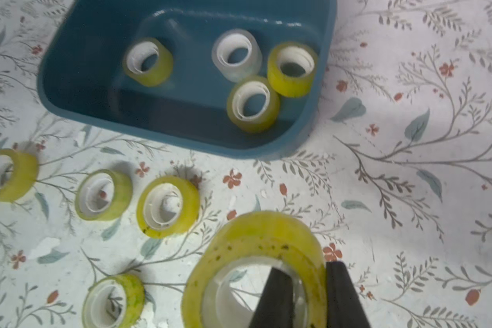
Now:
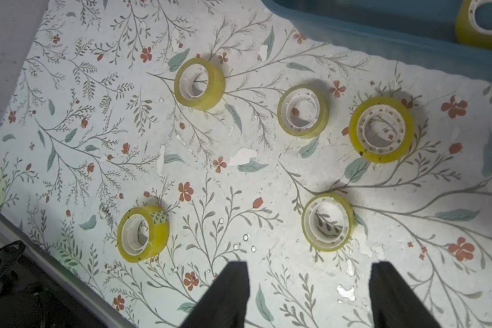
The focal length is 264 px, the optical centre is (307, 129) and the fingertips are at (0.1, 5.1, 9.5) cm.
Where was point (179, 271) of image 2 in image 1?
out of view
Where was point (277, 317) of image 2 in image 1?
out of view
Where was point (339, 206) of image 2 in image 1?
[120, 287]
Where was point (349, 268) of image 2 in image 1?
out of view
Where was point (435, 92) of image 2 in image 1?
[219, 167]
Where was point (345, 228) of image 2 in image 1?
[123, 310]
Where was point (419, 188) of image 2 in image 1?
[201, 257]
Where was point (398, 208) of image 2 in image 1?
[183, 279]
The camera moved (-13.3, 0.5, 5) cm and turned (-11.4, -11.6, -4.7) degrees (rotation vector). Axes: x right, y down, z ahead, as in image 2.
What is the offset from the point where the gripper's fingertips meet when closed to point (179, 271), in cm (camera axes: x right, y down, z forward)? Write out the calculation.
Match in image 1: out of view, so can't triangulate
Depth ≈ 25.7 cm
Right of the camera ≈ -12.5 cm
Down from the camera ≈ 12.9 cm
From the fingertips = (right, down, depth) − fingertips = (-12.5, 12.9, 25.7) − (0.1, 5.1, 9.5) = (-12.6, 7.8, 16.2) cm
Would the fingertips close on that exact spot? no
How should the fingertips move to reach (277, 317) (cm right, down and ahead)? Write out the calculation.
Match in image 1: out of view, so can't triangulate
Depth ≈ 22.0 cm
Right of the camera ≈ -2.5 cm
Down from the camera ≈ 14.7 cm
From the fingertips = (right, down, depth) − fingertips = (-2.5, 14.7, 22.0) − (0.1, 5.1, 9.5) = (-2.6, 9.6, 12.5) cm
Would the fingertips close on that exact spot? no
